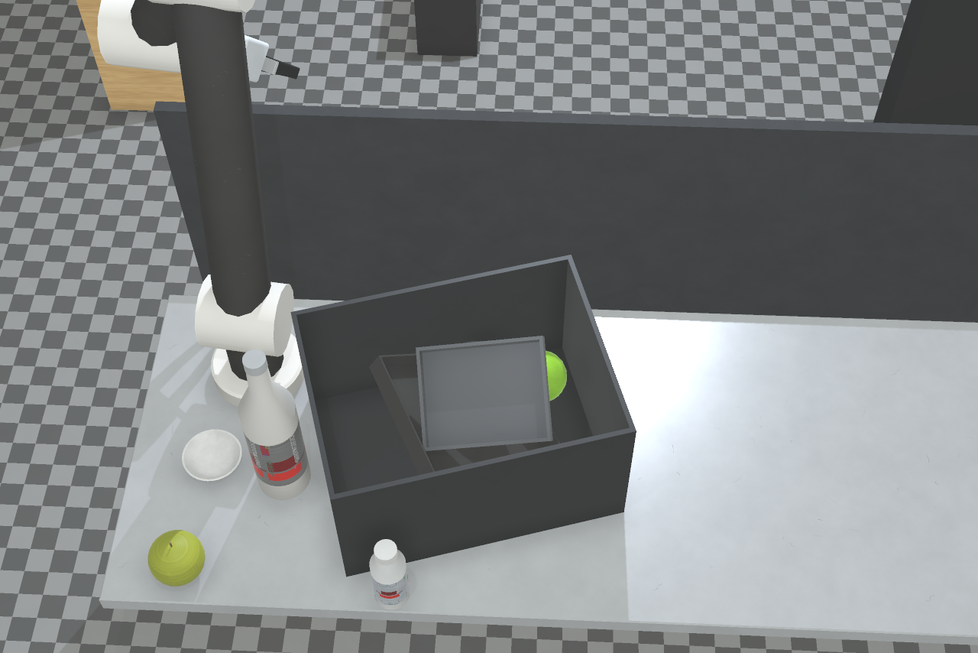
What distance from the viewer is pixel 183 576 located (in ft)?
6.042

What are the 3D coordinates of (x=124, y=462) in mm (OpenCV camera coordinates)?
(-751, 280, 2831)

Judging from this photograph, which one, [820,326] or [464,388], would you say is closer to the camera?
[464,388]

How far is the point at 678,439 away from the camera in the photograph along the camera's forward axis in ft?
6.607

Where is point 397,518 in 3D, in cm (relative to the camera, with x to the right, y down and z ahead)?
(-11.9, 25.0, 179.2)

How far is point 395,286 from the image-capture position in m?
2.419

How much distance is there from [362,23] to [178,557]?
2081 mm

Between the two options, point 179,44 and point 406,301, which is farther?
point 406,301

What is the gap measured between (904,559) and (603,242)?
28.24 inches

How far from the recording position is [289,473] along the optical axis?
6.262ft

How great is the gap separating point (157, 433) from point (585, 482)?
64.8 cm

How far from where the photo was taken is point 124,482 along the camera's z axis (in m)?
2.802

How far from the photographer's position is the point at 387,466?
1988mm

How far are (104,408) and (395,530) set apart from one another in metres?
1.294

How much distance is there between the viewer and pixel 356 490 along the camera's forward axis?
5.638 ft

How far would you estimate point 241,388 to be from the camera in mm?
2029

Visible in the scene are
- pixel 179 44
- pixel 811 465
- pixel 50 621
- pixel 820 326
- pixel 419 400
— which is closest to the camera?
pixel 179 44
